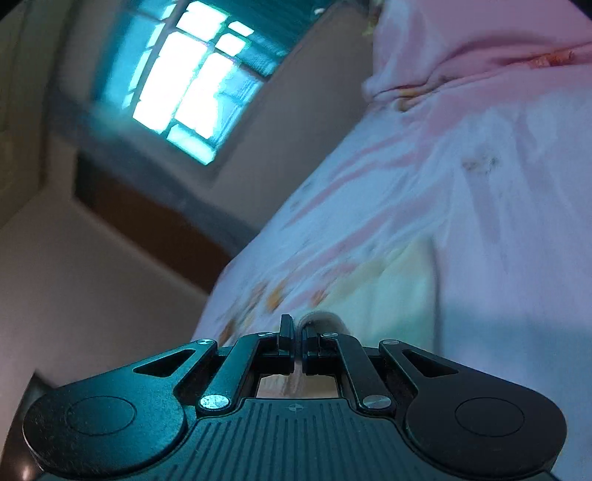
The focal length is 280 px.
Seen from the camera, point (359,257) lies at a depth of 38.3 centimeters.
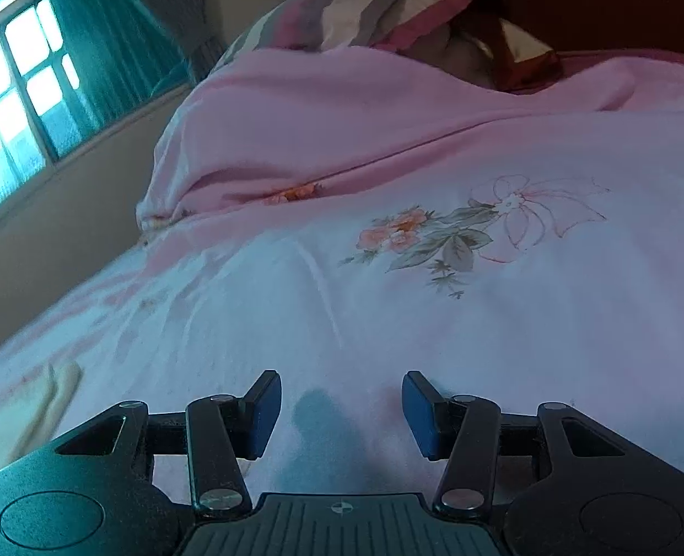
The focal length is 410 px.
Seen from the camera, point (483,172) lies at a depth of 31.5 centimeters.
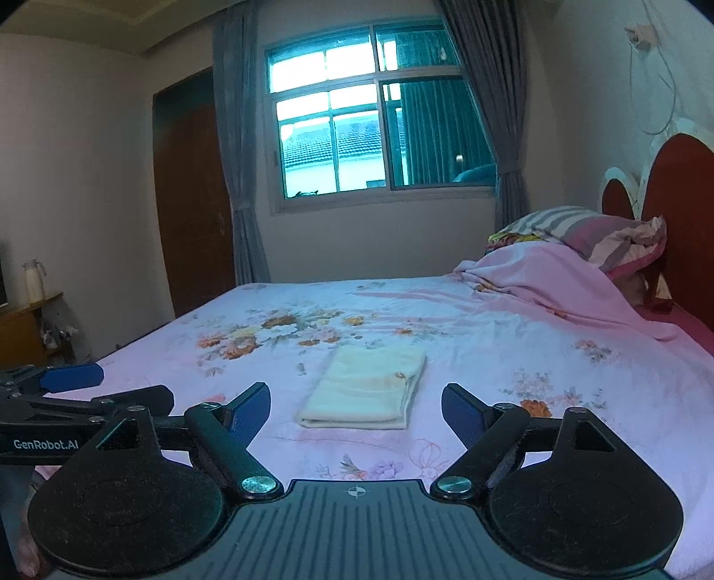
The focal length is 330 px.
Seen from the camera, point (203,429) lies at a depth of 7.5 centimeters.
